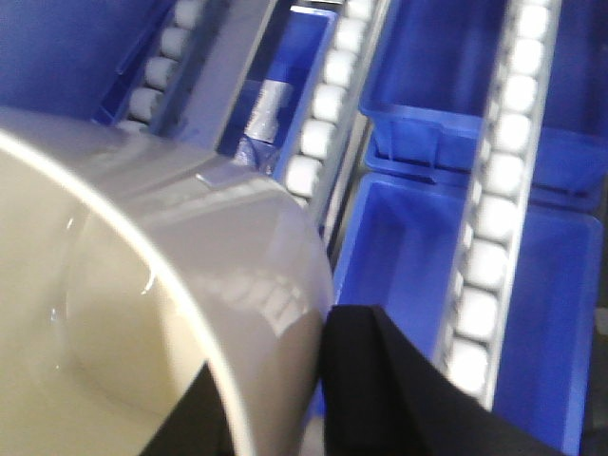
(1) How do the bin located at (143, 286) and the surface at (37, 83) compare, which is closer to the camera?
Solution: the bin located at (143, 286)
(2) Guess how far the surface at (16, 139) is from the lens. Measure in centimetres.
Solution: 7.5 centimetres
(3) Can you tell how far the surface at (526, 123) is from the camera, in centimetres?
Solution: 35.9 centimetres
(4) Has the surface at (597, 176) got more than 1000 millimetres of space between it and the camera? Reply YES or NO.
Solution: NO
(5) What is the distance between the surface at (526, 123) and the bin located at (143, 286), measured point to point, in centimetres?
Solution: 31.5 centimetres
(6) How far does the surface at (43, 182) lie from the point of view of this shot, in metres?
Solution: 0.146 metres
